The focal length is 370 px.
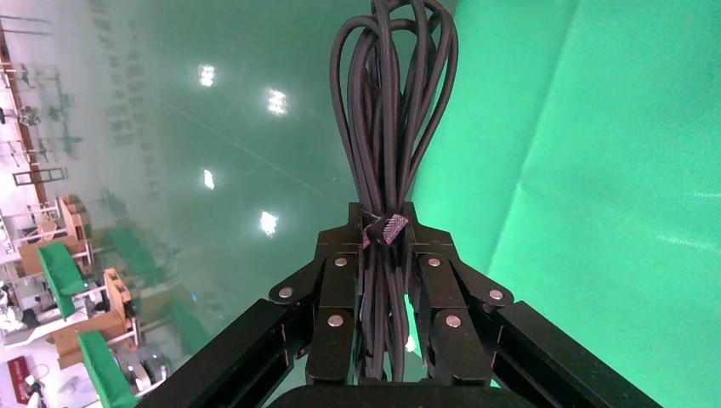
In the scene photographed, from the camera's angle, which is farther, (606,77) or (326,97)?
(326,97)

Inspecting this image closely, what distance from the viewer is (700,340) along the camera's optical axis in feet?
1.00

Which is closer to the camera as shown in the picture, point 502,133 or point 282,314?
point 282,314

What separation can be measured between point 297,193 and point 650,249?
467 millimetres

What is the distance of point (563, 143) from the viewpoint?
333 mm

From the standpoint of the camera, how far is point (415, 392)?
0.07 meters

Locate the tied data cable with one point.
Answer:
(392,102)

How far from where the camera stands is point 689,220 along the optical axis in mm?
288

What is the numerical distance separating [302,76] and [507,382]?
50.6cm

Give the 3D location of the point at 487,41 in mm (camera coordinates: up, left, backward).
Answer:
(161, -121, -353)

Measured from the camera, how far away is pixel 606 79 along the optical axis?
0.985 feet

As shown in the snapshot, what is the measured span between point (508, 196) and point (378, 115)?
27.7 cm

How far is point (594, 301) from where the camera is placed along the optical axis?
0.35m

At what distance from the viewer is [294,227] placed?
2.109 feet

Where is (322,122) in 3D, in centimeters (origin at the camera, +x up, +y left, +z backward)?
(12.2, 5.5, -52.7)

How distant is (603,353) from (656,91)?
244mm

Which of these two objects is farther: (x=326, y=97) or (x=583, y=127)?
(x=326, y=97)

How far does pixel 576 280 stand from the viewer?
356 millimetres
